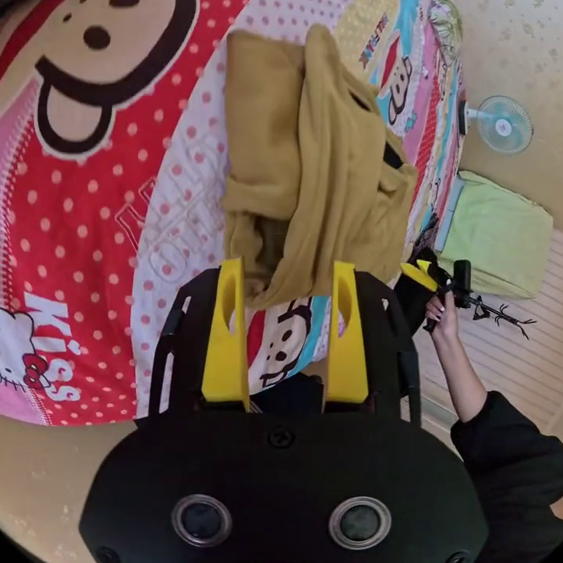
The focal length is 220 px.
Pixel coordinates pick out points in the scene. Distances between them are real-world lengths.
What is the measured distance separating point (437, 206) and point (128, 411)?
1.24 metres

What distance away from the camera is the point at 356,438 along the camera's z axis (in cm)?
4.7

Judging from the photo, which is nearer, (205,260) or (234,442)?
(234,442)

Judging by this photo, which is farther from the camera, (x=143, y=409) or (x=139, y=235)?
(x=143, y=409)

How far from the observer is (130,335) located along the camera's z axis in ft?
0.53

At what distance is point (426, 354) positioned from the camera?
2.08 meters

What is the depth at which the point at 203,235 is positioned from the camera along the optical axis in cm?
18.2

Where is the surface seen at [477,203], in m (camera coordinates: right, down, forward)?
(1.797, -0.680, 1.438)

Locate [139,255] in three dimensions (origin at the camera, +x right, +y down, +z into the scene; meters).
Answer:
(-0.109, -0.018, 0.148)

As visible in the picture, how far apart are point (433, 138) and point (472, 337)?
2.21 meters

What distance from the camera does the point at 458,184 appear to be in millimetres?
1515

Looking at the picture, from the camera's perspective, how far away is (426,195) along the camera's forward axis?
2.160 feet

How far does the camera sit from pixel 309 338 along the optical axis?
39.6cm

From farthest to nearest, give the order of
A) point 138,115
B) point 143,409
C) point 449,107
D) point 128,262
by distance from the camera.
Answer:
point 449,107 → point 143,409 → point 128,262 → point 138,115

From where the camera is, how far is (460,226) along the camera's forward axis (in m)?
1.55

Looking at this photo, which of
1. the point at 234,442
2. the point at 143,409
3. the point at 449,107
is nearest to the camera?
the point at 234,442

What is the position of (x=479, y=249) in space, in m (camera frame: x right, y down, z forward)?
(1.778, -0.260, 1.477)

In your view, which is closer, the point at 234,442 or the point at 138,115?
the point at 234,442

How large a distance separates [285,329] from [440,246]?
2.02 metres

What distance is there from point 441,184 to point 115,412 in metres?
1.26

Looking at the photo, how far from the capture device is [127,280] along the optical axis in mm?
147

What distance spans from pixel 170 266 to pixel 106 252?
0.05 meters
